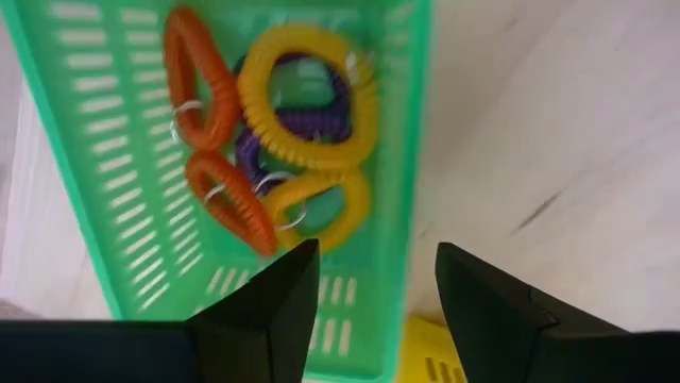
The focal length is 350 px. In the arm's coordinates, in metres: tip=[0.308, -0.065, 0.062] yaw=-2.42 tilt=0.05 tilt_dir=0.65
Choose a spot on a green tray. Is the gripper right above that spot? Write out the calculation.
Green tray: at (128, 181)
Spot straight below the gripper: (370, 198)
Error right in the image ≈ -0.101 m
Error up in the image ≈ 0.012 m
Image right, in the arm's axes = (cos(yaw), sin(yaw)) = (cos(-2.42), sin(-2.42)) = (-0.751, -0.661)
Image up, in the arm's axes = (-sin(yaw), cos(yaw)) = (0.661, -0.751)
Move = error right × image right + error up × image up = -0.101 × (-0.751, -0.661) + 0.012 × (0.661, -0.751) = (0.084, 0.058) m
Goal = tip + move = (0.308, -0.065) + (0.084, 0.058) = (0.392, -0.007) m
Length of the move = √(0.084² + 0.058²) = 0.102 m
Lined up (within 0.02 m)? 0.102 ≥ 0.02, so no
